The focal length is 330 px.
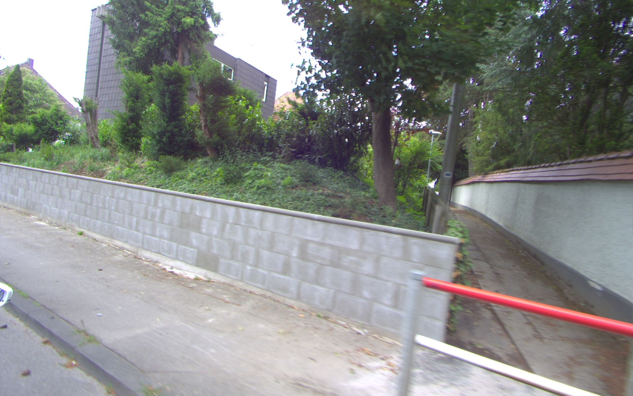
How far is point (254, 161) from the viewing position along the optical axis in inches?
364

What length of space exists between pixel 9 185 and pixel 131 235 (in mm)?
6529

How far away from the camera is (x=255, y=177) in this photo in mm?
7897

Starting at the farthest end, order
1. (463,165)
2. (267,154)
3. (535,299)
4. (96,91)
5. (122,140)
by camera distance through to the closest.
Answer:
1. (463,165)
2. (96,91)
3. (122,140)
4. (267,154)
5. (535,299)

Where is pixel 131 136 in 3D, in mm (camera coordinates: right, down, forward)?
(-6419, -2342, 11202)

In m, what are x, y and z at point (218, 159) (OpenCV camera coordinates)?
(-2.88, -1.31, 9.39)

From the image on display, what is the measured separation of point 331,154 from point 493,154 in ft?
30.0

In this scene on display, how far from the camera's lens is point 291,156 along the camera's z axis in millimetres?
9392

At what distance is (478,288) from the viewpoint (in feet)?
17.8

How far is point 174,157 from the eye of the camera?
392 inches

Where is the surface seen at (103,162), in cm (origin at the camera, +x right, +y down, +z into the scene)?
(-747, -148, 1132)

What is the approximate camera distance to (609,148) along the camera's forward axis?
19.8 feet

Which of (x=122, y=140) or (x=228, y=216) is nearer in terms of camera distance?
(x=228, y=216)

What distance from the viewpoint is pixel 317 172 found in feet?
26.5

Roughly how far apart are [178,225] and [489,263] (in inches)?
242

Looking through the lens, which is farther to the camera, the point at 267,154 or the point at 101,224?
the point at 267,154

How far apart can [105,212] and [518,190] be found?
34.2ft

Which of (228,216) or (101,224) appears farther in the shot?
(101,224)

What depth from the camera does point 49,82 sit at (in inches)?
1371

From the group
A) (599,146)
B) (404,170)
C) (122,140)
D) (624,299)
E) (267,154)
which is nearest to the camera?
(624,299)

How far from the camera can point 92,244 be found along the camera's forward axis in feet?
20.9

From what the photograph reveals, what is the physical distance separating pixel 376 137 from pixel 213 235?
4.50m

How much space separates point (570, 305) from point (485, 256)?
2512 mm
